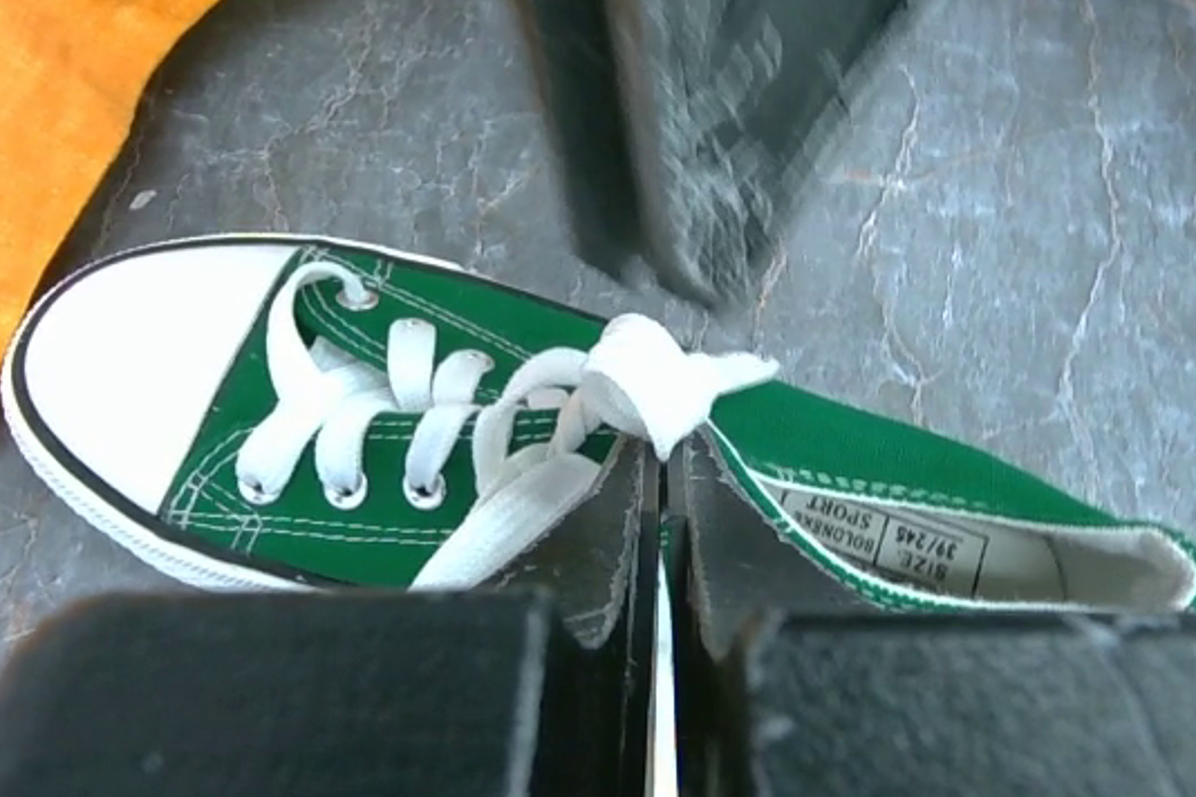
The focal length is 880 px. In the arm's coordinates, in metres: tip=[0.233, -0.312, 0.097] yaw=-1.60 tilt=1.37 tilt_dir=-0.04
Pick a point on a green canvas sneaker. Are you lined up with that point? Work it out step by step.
Green canvas sneaker: pixel (458, 406)
Where the gripper would land, going straight down: (668, 439)
Error right in the image ≈ -0.041 m
Error up in the image ≈ 0.016 m
Image right, in the arm's axes = (cos(yaw), sin(yaw)) = (cos(-1.60), sin(-1.60)) = (-0.029, -1.000)
Image up, in the arm's axes = (-sin(yaw), cos(yaw)) = (1.000, -0.029)
Move = error right × image right + error up × image up = -0.041 × (-0.029, -1.000) + 0.016 × (1.000, -0.029) = (0.017, 0.041) m
New position = tip + move = (0.233, -0.312) + (0.017, 0.041) = (0.250, -0.271) m
Distance to move = √(0.017² + 0.041²) = 0.044 m
Lined up (within 0.02 m)? 0.044 ≥ 0.02, so no
